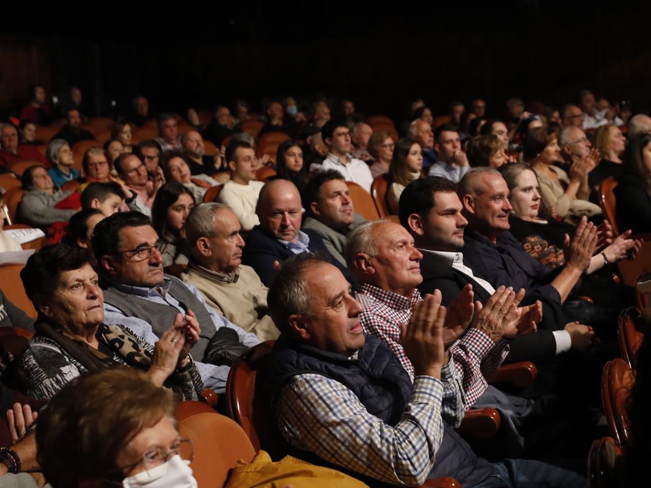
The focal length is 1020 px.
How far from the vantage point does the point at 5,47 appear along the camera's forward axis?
13725mm

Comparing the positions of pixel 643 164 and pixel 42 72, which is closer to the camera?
pixel 643 164

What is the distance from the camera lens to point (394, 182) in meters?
6.30

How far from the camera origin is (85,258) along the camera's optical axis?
2782 mm

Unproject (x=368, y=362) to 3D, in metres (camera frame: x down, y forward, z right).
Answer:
(0.28, 2.37, 0.10)

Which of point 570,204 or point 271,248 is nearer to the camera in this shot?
point 271,248

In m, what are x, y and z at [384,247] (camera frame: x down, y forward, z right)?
(0.01, 2.89, 0.17)

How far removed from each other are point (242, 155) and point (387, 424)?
3807 millimetres

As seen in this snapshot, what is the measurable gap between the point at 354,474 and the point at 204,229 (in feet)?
5.88

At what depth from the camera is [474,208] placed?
3930 mm

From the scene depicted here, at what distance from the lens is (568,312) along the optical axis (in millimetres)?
4029

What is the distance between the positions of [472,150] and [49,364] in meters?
3.51

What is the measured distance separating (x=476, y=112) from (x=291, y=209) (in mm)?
7799

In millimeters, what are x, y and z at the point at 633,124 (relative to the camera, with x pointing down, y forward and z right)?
(-892, 7438, 2284)

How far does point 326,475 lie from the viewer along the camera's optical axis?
77.8 inches

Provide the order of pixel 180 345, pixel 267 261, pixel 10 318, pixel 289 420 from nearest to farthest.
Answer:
pixel 289 420 → pixel 180 345 → pixel 10 318 → pixel 267 261

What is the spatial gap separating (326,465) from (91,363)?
2.61 ft

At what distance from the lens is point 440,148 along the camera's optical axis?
305 inches

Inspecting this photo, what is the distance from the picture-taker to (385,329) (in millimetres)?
2722

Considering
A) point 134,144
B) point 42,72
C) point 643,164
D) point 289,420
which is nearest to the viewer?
point 289,420

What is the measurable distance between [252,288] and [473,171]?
37.4 inches

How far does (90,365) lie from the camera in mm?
2629

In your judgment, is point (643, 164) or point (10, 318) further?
point (643, 164)
